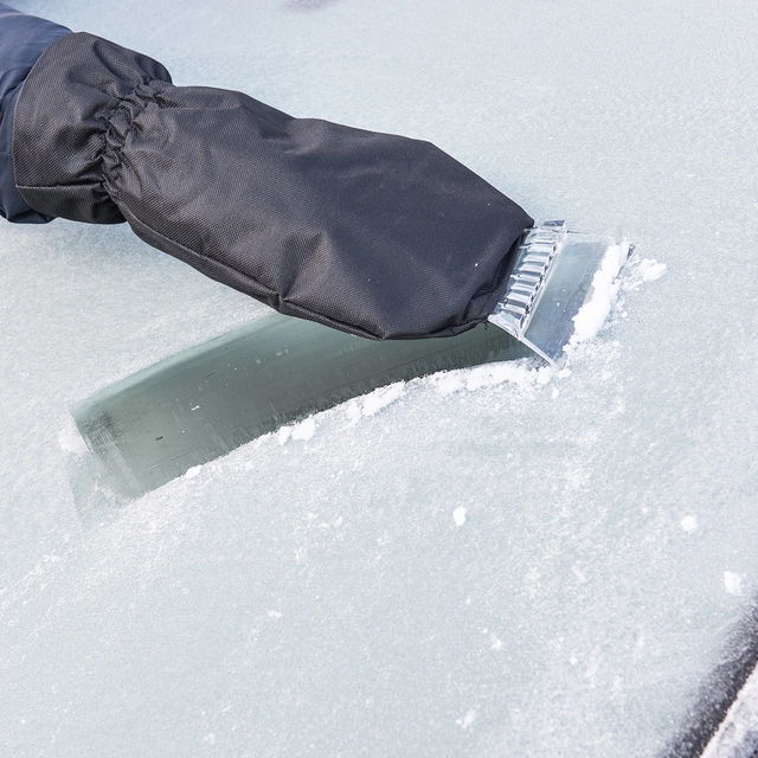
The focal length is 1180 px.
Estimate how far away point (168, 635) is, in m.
0.729
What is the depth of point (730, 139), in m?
0.891
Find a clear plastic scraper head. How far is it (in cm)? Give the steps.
Location: (553, 286)
Opposite edges: (521, 341), (583, 232)
Span in the image = sqrt((583 - 521)^2 + (341 - 232)^2) = 125 px
Physical span: about 8.5 cm
Distance from the camera = focal length * physical span / span in the image = 1180 * 8.5 / 125 = 80.2 cm
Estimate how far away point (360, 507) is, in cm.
75.2
